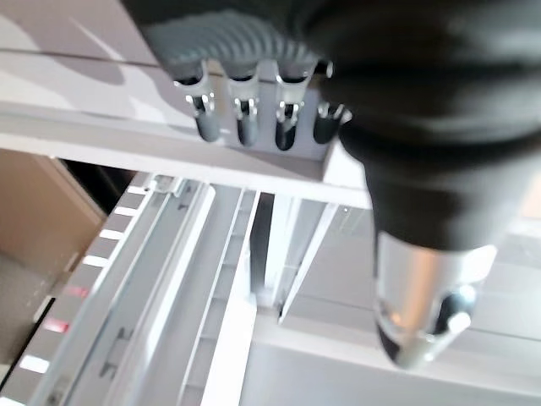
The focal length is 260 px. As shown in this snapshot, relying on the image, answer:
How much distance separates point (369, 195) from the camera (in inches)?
2.49

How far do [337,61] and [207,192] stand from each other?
21.9 cm

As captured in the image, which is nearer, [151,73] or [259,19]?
[259,19]

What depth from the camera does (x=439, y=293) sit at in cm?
6.3

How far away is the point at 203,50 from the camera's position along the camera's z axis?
0.07 metres

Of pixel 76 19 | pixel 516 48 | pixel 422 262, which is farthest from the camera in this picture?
pixel 76 19

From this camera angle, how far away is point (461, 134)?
46mm

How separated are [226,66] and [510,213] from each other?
3.47 inches

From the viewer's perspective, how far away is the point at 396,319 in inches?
2.91

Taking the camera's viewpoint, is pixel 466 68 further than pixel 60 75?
No

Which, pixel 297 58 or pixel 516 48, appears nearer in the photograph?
pixel 516 48

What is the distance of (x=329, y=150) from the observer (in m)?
0.13

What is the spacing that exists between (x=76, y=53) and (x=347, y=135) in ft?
0.45

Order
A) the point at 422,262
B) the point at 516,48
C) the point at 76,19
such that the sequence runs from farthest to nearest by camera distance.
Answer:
the point at 76,19
the point at 422,262
the point at 516,48

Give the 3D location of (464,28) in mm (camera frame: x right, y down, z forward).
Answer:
(27, -27, 38)

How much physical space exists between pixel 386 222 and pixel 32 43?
0.17 meters

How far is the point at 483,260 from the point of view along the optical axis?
0.06 metres

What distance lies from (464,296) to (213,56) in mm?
88

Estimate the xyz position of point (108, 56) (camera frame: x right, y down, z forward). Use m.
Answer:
(-0.076, -0.074, 0.121)

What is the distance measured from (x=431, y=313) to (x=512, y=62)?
5.5cm

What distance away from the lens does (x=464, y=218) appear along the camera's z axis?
0.05 metres

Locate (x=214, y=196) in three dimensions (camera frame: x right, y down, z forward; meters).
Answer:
(-0.062, -0.022, 0.264)

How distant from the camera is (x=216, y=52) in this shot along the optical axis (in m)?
0.07
